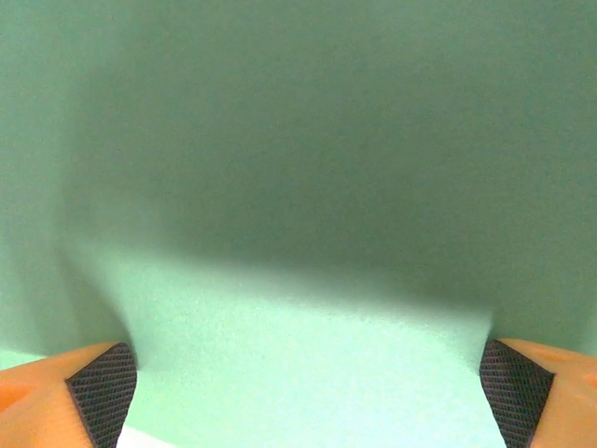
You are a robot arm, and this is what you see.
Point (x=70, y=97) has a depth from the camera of 74 mm.
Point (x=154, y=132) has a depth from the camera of 76 mm.
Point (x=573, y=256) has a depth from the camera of 82 mm.
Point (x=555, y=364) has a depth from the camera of 74 mm.
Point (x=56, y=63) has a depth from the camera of 72 mm.
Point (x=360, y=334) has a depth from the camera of 92 mm.
